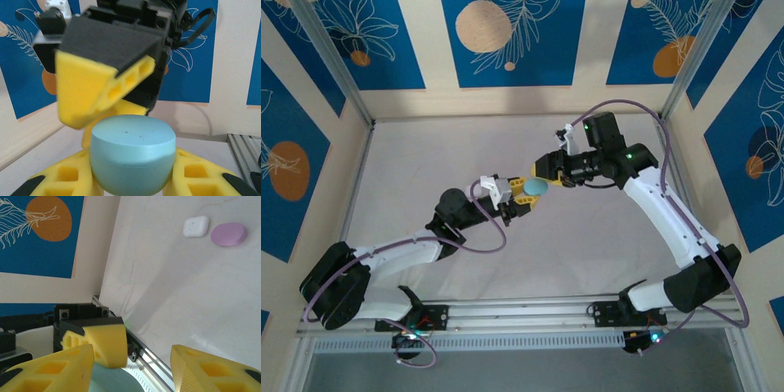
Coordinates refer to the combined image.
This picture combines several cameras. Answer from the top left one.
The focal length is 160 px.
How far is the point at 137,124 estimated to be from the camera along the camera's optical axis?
0.079m

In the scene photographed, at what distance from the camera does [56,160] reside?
54.5 centimetres

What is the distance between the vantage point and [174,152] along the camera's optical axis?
69 mm

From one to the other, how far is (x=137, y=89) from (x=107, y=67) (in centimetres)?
8.3

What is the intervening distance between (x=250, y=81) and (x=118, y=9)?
24.21 inches

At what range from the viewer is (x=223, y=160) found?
49.3 centimetres

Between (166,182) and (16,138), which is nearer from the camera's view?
(166,182)

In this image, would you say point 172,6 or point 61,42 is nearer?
point 61,42

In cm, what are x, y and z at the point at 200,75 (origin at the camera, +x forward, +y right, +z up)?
(60.0, 26.0, 8.3)

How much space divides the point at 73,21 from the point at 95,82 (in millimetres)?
46

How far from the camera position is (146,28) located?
100 millimetres

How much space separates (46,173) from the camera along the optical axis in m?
0.063

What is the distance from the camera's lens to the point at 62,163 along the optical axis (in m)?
0.069

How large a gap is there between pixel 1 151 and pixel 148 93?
0.618 metres

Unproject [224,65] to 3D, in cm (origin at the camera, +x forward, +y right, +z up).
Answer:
(56.5, 33.2, 11.1)

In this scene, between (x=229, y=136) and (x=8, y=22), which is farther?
(x=229, y=136)

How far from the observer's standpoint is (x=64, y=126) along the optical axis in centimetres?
77.8

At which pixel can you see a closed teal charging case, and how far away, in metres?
(132, 151), 0.058 metres
